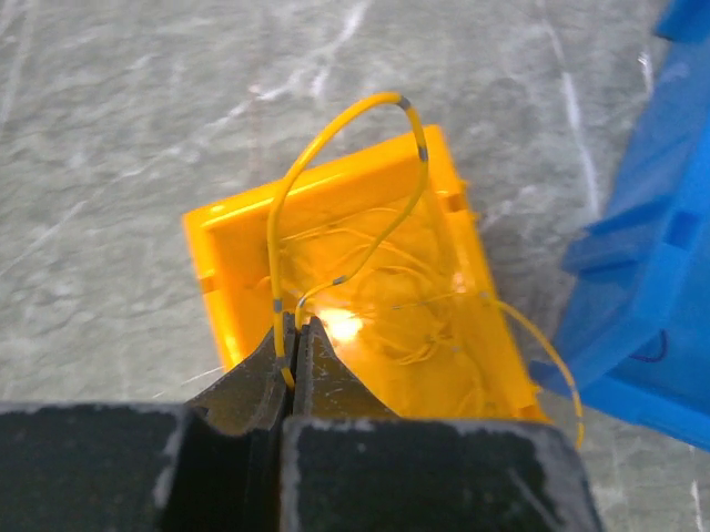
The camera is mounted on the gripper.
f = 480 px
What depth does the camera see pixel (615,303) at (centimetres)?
Roughly 18.2 centimetres.
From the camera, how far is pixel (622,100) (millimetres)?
I'd estimate 268 millimetres.
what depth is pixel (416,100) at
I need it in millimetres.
It's 282 millimetres away.
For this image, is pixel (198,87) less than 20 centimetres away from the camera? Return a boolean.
False
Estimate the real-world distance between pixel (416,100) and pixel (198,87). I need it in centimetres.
Approximately 13.8 centimetres.
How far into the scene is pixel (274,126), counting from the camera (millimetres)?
It's about 292 millimetres away.
